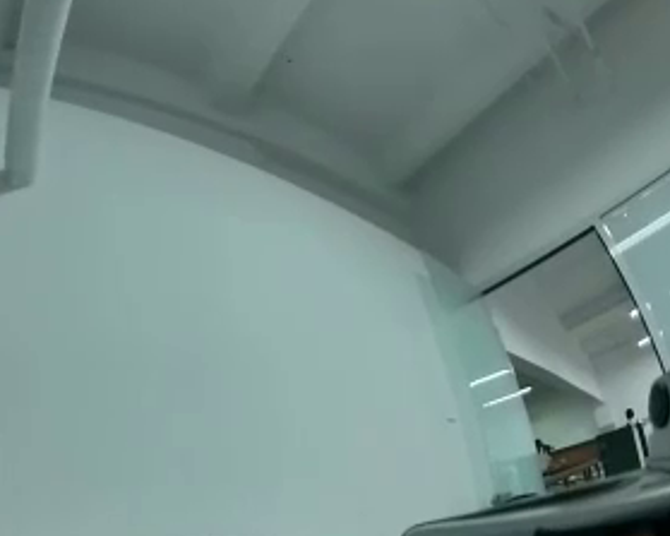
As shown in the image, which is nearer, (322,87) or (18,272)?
(18,272)

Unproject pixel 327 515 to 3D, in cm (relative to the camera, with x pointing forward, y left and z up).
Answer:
(83.5, -1.9, -64.3)

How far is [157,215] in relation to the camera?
1.004 m

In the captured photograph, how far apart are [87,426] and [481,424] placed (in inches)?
67.25

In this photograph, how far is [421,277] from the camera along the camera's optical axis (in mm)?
1982

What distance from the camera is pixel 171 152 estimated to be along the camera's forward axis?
4.008 ft

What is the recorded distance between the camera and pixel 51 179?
0.821 metres

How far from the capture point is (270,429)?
85.9 cm

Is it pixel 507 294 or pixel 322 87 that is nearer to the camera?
pixel 322 87

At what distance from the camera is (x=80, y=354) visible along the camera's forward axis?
0.624 metres

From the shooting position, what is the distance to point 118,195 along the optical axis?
94.7 cm

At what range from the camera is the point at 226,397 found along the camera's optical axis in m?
0.822

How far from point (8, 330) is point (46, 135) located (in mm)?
687

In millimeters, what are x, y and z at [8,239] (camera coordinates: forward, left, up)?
(643, 741, 119)

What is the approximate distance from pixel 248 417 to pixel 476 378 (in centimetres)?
141.4

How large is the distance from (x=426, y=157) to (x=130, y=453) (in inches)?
99.23

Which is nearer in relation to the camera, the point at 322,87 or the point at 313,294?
the point at 313,294

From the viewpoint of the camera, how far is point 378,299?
155.9 cm

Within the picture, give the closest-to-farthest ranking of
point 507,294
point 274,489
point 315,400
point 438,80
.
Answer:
point 274,489
point 315,400
point 438,80
point 507,294

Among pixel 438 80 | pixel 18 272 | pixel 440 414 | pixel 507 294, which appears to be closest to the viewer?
pixel 18 272

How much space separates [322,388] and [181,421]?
478 mm

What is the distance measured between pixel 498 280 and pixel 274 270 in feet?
5.082

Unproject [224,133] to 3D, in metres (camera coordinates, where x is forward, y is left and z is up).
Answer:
(1.631, 0.466, 0.631)
